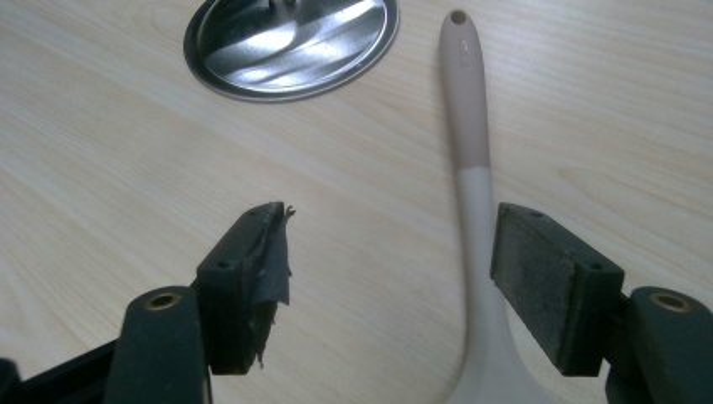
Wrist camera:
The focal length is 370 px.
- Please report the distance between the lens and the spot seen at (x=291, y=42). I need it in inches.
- 9.3 inches
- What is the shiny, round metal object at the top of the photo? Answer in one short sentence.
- It looks like a metal pot lid.
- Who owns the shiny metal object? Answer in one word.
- Unknown
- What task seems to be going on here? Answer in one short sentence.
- A gripper seems to be reaching for a kitchen utensil on a table.
